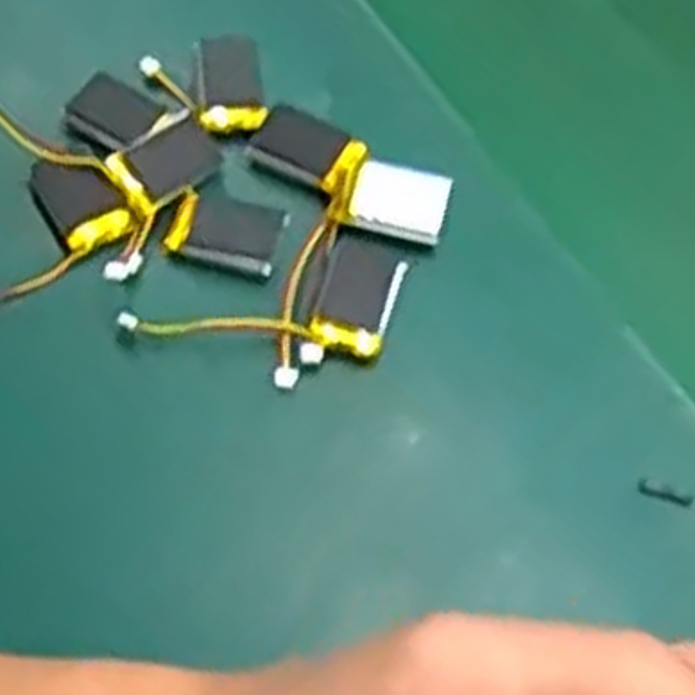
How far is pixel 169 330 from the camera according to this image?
382mm

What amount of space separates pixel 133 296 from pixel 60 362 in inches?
1.12

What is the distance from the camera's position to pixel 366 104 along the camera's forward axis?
16.60 inches

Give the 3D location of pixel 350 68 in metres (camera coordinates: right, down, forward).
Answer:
(0.000, -0.084, 0.424)

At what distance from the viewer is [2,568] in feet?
1.231

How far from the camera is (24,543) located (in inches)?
14.81

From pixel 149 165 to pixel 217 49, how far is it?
0.166 feet

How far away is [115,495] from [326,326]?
75 mm

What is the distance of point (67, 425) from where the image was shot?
1.246 ft

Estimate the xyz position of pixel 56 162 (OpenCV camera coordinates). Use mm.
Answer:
(-85, -54, 399)

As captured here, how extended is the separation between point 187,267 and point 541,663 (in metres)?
0.201

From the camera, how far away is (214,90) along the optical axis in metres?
0.414

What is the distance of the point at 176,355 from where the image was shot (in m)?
0.387

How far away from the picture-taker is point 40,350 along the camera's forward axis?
0.383m

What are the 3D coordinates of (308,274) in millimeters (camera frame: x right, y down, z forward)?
(-11, -20, 390)

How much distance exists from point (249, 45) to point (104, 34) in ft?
0.150

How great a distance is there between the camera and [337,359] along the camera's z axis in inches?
15.06
